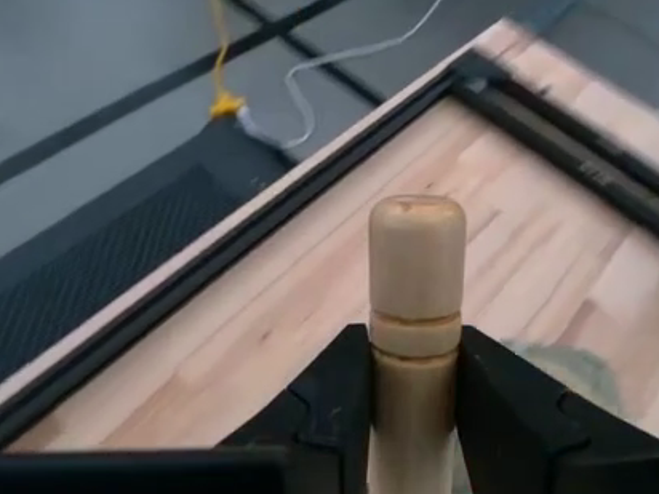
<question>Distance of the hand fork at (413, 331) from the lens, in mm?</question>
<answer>88 millimetres</answer>
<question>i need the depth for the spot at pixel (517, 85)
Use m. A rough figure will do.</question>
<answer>0.58 metres</answer>
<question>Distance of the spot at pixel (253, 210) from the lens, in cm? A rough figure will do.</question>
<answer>46 centimetres</answer>
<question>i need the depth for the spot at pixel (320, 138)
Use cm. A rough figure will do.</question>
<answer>169 centimetres</answer>
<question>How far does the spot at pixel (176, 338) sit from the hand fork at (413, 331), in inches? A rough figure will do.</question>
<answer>14 inches</answer>
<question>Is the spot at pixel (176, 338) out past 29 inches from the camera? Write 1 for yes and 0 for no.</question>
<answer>0</answer>
